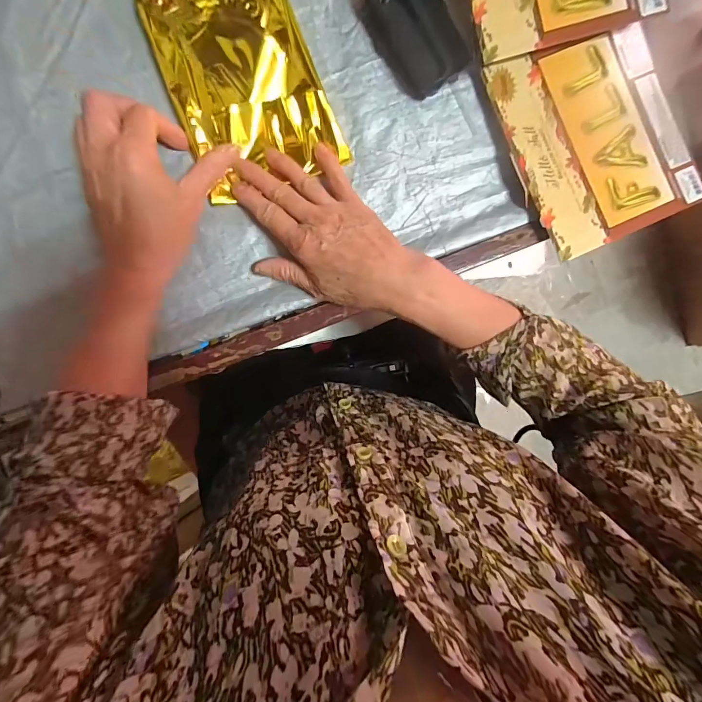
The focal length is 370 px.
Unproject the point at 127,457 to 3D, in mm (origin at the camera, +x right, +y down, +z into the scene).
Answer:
(-158, 74, 270)

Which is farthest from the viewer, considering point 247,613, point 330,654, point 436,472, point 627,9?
point 627,9

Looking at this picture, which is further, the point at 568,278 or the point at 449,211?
the point at 568,278

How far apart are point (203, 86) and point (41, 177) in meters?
0.161

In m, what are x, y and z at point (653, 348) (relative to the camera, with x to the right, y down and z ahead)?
(0.965, -0.017, 1.177)

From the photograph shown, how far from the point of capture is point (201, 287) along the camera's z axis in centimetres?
33.6

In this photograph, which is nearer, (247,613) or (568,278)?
(247,613)

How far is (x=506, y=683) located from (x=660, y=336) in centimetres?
137.6

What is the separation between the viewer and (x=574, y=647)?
17.1 centimetres

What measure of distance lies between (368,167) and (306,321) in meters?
0.155

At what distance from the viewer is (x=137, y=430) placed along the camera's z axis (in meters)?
0.274

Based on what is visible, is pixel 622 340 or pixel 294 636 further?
pixel 622 340

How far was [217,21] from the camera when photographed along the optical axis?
11.57 inches

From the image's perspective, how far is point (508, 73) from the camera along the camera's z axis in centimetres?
32.3

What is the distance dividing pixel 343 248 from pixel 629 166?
287mm

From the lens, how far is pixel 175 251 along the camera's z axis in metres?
0.287

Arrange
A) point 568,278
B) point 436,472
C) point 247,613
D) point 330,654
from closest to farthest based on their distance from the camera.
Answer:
point 330,654
point 247,613
point 436,472
point 568,278

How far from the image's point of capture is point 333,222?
0.294 meters

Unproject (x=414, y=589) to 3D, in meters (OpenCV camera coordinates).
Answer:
(0.031, 0.115, 0.191)

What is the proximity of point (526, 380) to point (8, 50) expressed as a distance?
0.506m

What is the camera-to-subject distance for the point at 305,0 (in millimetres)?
308

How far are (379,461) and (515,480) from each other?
89 mm

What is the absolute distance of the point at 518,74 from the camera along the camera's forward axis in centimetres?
32.4
